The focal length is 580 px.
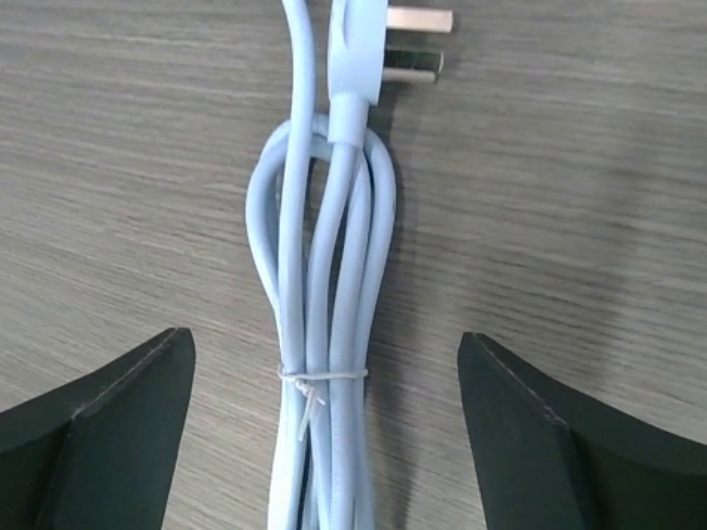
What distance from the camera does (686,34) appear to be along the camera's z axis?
160mm

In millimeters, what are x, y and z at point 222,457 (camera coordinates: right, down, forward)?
(-53, 78, 230)

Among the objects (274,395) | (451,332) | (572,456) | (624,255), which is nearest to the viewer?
(572,456)

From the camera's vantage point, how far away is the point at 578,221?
174 mm

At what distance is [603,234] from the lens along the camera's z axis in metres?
0.171

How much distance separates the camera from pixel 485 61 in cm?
18.2

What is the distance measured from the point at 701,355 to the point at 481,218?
0.072 metres

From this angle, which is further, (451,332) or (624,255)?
(451,332)

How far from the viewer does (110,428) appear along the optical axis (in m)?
0.094

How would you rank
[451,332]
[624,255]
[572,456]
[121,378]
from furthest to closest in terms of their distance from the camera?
1. [451,332]
2. [624,255]
3. [121,378]
4. [572,456]

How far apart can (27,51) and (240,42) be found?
0.391ft

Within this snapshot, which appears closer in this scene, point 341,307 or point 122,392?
point 122,392

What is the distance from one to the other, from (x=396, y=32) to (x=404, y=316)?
9.4cm

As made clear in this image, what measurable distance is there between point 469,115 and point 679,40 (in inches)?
2.32

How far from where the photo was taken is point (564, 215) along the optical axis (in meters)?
0.175

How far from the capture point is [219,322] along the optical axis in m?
0.228

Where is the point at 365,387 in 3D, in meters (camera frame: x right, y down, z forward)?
(0.004, 0.043, 0.204)

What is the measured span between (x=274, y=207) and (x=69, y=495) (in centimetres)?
12.7

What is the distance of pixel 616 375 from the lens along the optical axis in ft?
0.562

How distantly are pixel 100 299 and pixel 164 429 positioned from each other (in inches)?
5.90

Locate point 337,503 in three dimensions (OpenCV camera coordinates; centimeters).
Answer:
(-0.5, 7.0, 16.8)

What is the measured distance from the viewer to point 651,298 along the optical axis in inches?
6.57

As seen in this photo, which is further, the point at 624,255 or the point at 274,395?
the point at 274,395
